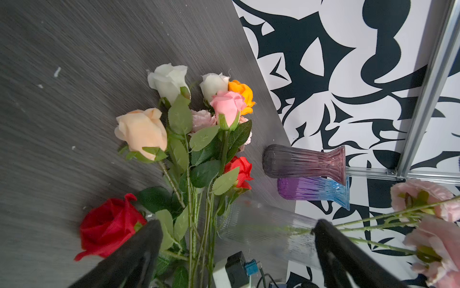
Question: A person facing toward the camera: which side of the purple vase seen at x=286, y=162 is the red rose seen at x=109, y=222 on for them, right or left?
Answer: right

Question: Would rotating the camera to the left push the red rose seen at x=109, y=222 further from the centre of view?
Answer: no

Question: With a left-right mirroring error, which side of the gripper would the purple vase show up on in the camera image, left or right?
Answer: left

